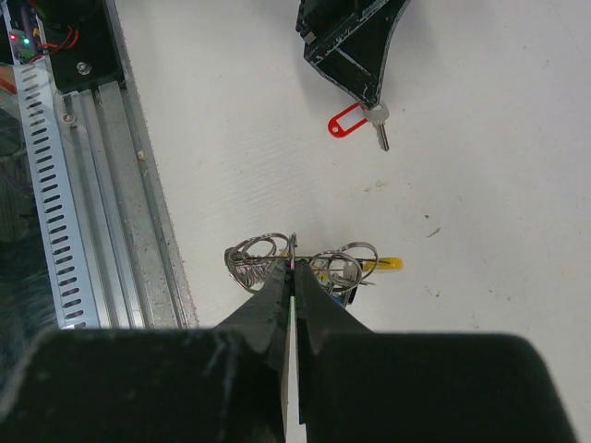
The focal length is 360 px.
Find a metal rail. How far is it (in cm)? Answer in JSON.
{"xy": [65, 185], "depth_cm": 36.1}
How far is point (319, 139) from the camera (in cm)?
35.6
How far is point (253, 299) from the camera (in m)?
0.099
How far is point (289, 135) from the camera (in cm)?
35.8
